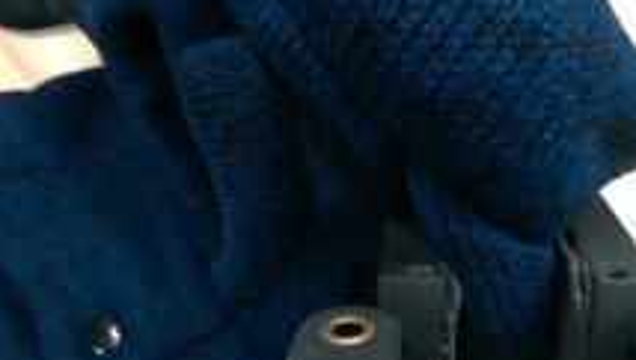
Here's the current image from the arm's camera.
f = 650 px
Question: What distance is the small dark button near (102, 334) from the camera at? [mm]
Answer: ~206 millimetres

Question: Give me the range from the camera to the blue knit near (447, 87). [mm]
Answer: ~74 millimetres

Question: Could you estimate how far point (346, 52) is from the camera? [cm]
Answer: ~7.9 centimetres

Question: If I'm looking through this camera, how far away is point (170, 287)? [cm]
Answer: ~21.5 centimetres

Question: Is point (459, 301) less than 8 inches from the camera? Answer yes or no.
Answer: yes

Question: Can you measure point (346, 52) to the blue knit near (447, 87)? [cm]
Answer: ~1.4 centimetres

